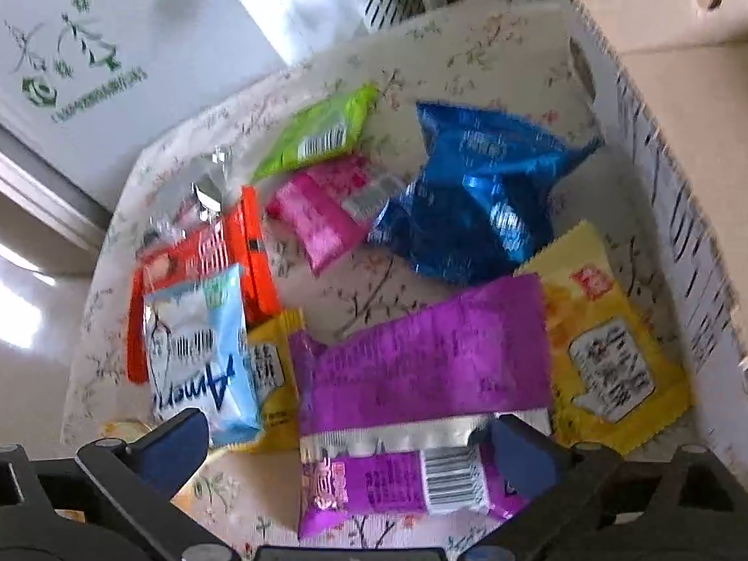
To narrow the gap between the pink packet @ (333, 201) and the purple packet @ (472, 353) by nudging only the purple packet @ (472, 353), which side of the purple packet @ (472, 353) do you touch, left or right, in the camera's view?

right

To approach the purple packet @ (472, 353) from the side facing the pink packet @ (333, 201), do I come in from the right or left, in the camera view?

left

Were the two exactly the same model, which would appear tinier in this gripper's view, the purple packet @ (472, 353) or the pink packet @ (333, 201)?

the pink packet

